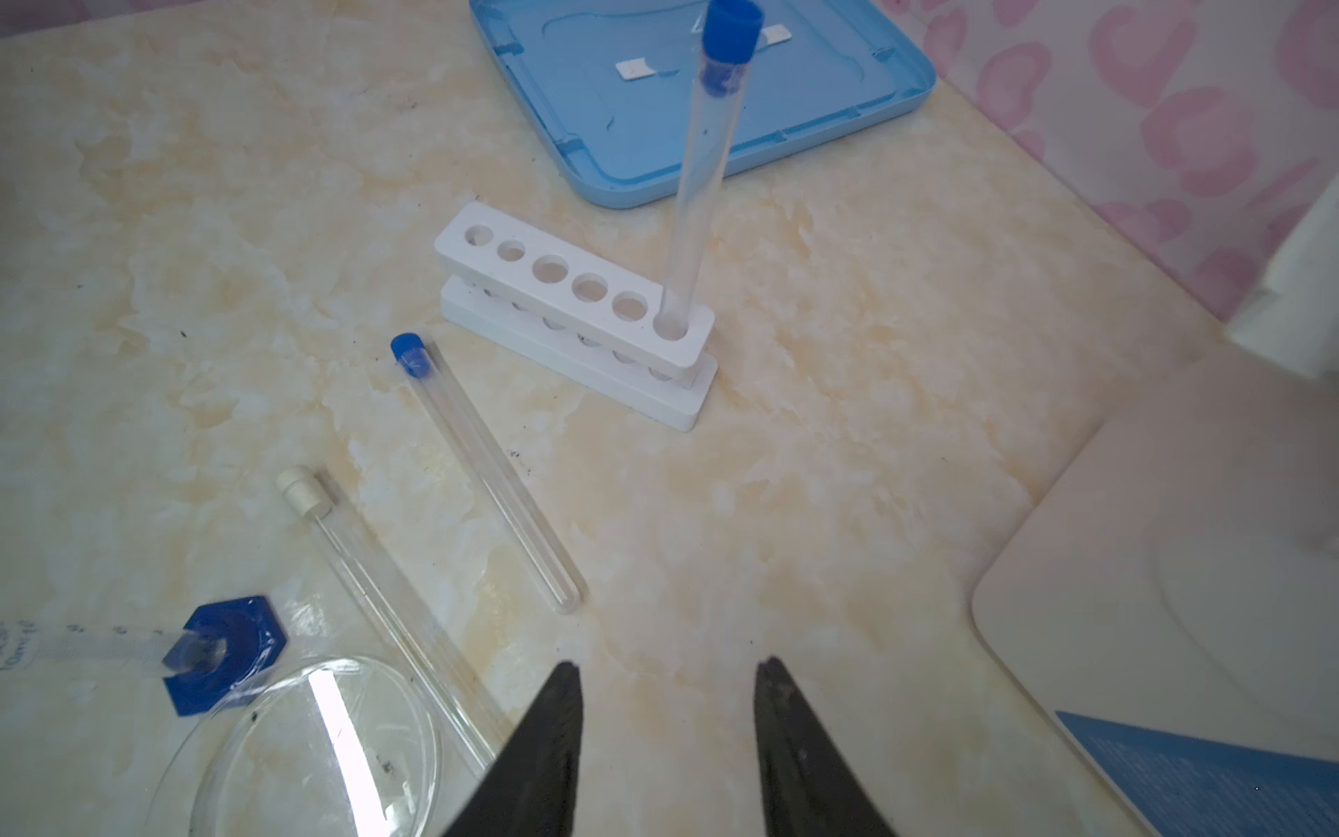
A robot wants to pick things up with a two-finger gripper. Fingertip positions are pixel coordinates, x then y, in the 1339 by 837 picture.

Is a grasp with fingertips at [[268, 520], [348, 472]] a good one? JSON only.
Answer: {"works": true}

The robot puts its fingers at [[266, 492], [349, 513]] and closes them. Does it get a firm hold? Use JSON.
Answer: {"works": true}

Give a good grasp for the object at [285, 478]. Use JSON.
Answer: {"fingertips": [[271, 522], [347, 474]]}

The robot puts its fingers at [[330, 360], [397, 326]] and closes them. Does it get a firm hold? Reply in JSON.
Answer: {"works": false, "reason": "misses"}

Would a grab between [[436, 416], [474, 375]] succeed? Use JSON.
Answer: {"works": false, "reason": "misses"}

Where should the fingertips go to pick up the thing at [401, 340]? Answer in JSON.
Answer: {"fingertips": [[382, 377], [449, 347]]}

